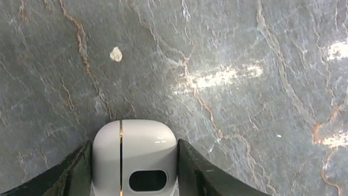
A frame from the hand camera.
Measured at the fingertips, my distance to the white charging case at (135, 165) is 1.6 centimeters.
